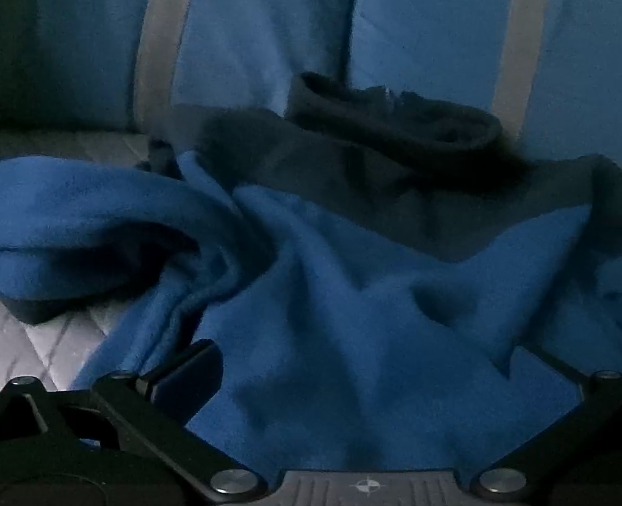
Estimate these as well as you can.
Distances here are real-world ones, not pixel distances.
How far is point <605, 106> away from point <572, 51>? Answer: 81 millimetres
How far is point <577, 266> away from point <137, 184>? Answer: 320 millimetres
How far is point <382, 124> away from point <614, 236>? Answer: 237 millimetres
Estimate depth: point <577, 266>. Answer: 320 millimetres
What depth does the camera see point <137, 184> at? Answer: 218 millimetres
